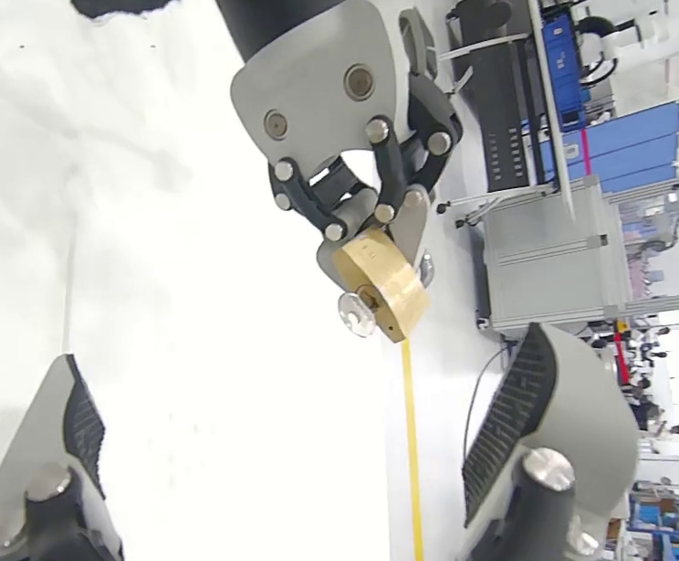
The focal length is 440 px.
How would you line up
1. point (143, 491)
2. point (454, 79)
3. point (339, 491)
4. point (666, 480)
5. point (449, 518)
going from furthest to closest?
point (666, 480)
point (454, 79)
point (449, 518)
point (339, 491)
point (143, 491)

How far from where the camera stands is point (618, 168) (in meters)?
6.19

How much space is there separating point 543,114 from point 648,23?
1352 millimetres

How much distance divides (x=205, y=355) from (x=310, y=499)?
0.18m

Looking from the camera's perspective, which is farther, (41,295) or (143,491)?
(143,491)

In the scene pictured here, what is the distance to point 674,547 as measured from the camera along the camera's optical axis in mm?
3790

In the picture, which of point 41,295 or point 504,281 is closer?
point 41,295

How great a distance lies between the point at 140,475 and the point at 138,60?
0.32 m

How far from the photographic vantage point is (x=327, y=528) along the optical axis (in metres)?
0.41

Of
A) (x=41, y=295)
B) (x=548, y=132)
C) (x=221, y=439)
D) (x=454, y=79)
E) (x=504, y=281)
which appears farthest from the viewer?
(x=454, y=79)

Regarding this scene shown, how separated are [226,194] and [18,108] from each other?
174mm

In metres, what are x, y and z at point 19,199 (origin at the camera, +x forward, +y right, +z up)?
(0.248, -0.198, 0.053)

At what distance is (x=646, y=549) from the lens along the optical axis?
3.90 metres

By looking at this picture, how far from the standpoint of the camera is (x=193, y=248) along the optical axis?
349 millimetres

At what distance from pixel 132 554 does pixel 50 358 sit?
14.1 cm

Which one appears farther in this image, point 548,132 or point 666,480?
point 666,480

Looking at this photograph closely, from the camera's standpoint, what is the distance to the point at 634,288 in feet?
9.33

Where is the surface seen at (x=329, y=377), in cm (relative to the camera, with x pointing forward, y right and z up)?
(46.1, -0.7, -10.2)

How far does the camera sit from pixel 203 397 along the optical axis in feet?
1.07

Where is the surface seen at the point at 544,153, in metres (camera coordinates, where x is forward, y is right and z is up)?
(2.769, 1.195, 0.732)

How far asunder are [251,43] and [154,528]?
0.29 m

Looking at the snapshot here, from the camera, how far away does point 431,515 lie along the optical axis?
209.5 cm

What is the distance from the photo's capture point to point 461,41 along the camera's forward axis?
3.69 m
